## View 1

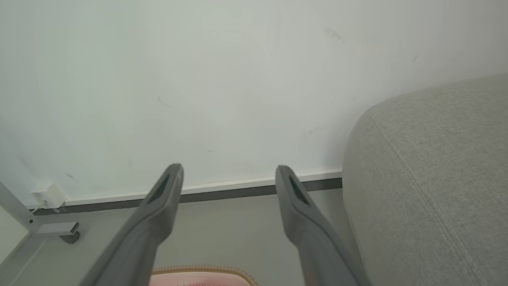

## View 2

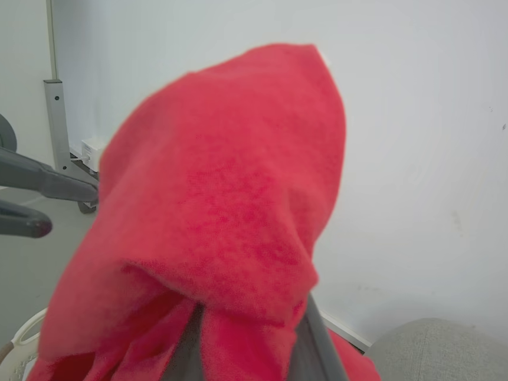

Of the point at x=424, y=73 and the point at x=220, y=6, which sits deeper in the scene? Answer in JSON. {"value": "point at x=220, y=6"}
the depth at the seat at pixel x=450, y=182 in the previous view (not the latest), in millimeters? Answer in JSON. {"value_mm": 258}
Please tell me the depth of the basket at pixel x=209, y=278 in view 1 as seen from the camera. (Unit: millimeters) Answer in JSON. {"value_mm": 433}
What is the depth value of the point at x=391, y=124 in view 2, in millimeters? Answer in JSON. {"value_mm": 488}
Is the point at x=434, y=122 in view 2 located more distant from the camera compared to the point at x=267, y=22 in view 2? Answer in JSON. {"value": false}
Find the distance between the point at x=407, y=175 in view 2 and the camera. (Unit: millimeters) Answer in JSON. {"value_mm": 498}
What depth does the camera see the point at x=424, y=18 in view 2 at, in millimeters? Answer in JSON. {"value_mm": 424}
